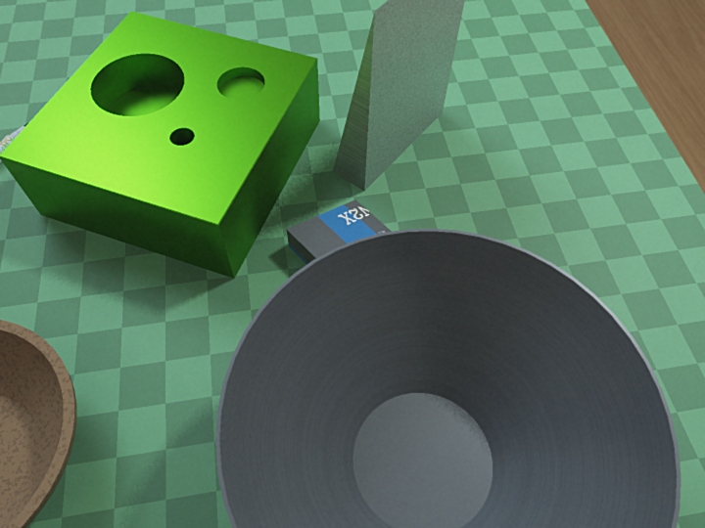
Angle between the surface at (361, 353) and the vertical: 39 deg
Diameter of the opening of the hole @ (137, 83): 0.053 m
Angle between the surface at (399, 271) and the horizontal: 60 deg
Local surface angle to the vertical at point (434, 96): 0 deg
